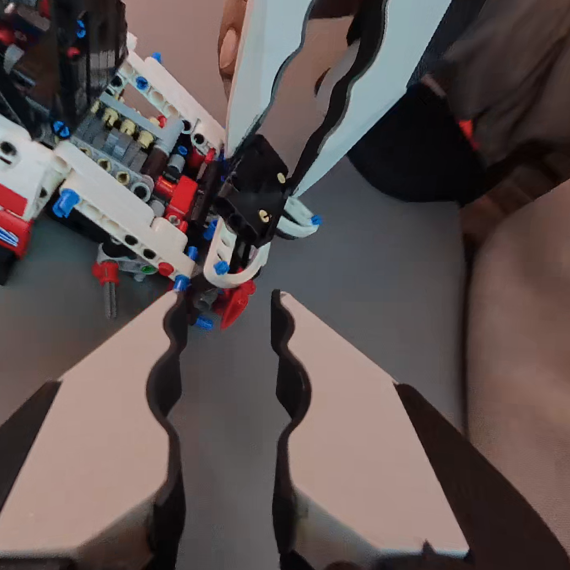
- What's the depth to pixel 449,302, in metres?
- Approx. 0.333m.
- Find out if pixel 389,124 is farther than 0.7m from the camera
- No.
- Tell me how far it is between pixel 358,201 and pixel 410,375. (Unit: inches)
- Approx. 5.1in.
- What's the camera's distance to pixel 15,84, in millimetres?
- Approx. 144mm.
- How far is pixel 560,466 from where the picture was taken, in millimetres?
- Approx. 219mm.
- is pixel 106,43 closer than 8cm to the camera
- No.
